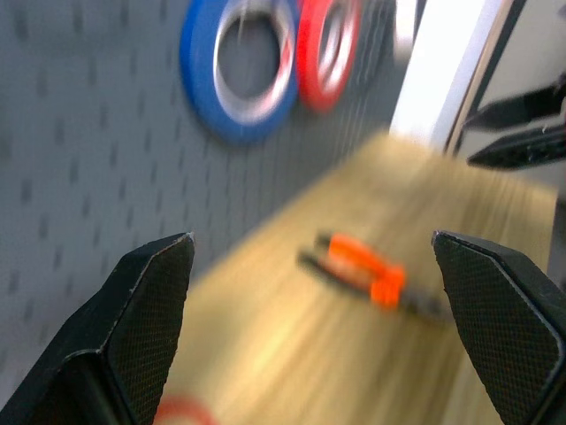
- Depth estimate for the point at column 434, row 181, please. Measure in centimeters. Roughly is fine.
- I'd say 53 cm.
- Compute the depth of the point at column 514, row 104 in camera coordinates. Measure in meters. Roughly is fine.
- That's 0.27 m.
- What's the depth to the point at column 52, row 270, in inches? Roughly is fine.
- Roughly 9 in.
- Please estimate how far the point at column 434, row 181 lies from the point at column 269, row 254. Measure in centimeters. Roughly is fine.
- About 31 cm, straight-line.
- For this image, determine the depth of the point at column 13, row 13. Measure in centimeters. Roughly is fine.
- 15 cm from the camera.
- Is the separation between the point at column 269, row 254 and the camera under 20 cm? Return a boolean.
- false
